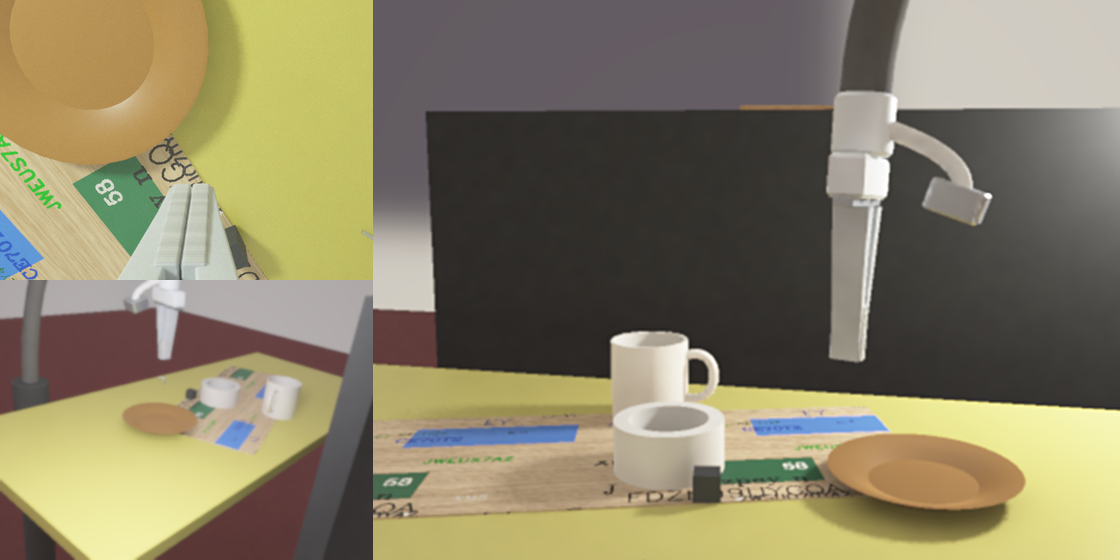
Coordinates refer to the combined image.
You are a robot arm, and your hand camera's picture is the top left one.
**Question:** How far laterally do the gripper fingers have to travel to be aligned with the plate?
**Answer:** Left: 8.5 cm

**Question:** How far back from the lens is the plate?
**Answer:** 23.2 cm

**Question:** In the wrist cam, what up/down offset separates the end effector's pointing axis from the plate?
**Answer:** Up: 6.0 cm

